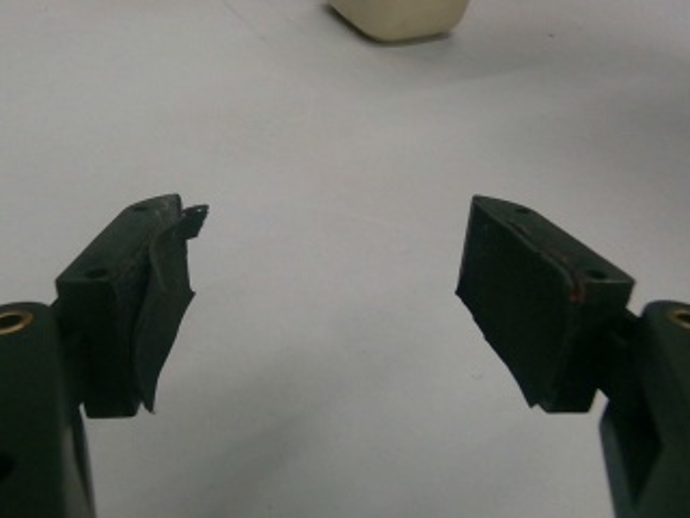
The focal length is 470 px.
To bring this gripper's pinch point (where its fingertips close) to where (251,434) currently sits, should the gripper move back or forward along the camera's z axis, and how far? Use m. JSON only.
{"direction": "forward", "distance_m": 0.023}

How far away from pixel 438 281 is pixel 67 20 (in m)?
0.261

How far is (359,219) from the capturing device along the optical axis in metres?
0.196

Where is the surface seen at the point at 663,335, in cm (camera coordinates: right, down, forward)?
(4.6, 1.1, 7.2)

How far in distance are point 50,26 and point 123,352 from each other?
266 millimetres

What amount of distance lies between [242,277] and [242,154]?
0.071 metres

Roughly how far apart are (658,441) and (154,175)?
0.603 feet

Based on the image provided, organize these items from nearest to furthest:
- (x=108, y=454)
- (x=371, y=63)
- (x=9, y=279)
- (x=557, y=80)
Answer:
(x=108, y=454) < (x=9, y=279) < (x=371, y=63) < (x=557, y=80)

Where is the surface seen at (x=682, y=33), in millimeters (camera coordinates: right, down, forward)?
(280, -188, 416)

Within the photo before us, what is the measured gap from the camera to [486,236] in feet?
0.330

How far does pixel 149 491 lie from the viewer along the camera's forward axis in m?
0.115

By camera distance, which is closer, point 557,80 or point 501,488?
point 501,488

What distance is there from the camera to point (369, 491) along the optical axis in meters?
0.127

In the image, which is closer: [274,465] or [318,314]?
[274,465]

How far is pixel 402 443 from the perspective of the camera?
0.138 meters

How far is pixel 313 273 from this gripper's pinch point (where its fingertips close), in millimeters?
66

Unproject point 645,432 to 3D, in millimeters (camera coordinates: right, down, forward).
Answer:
(42, 24, 70)

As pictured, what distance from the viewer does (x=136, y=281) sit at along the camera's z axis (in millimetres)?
80

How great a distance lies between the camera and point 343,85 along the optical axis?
0.266 meters

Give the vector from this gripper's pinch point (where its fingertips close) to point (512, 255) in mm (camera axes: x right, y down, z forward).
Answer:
(37, 4, -15)

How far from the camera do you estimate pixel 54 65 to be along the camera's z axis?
229 mm

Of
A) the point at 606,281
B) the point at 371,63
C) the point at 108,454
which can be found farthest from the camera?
the point at 371,63

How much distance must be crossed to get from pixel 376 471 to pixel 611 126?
255 millimetres

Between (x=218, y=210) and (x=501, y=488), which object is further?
(x=218, y=210)

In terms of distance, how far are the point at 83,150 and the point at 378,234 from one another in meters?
0.132

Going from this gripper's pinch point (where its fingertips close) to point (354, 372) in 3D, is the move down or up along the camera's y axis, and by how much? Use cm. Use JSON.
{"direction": "down", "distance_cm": 4.1}

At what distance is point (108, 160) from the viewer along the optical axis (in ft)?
0.627
